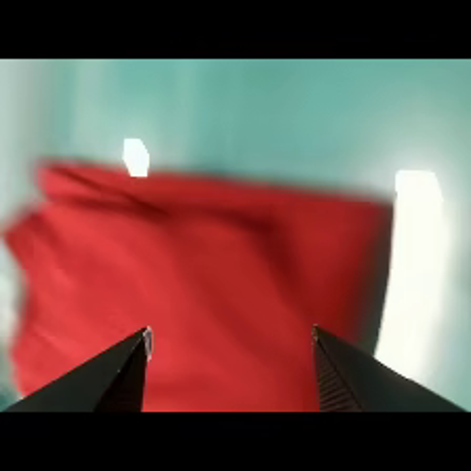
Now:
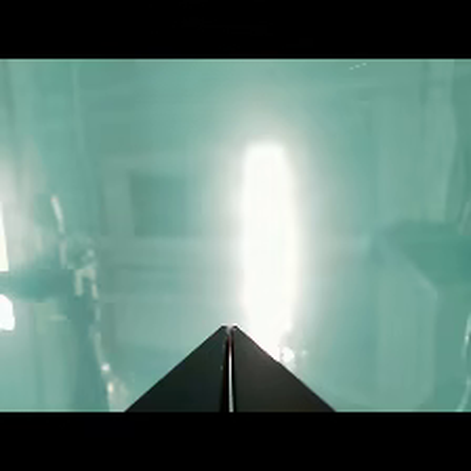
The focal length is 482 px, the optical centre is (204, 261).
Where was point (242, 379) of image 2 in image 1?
on the gripper
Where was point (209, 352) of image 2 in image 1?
on the gripper
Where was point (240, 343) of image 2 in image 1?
on the gripper
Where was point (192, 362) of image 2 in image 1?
on the gripper
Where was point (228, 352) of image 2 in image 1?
on the gripper
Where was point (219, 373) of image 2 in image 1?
on the gripper
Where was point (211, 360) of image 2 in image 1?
on the gripper
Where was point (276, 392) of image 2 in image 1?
on the gripper
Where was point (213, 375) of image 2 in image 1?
on the gripper
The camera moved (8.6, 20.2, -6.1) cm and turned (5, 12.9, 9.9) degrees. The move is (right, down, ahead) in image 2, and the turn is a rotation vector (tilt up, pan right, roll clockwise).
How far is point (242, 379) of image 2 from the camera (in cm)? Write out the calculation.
Match in image 1: it moves with the camera, so can't triangulate
Depth by eye ≈ 12.3 cm
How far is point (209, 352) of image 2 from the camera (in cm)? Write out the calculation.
Match in image 1: it moves with the camera, so can't triangulate
Depth by eye ≈ 13.7 cm
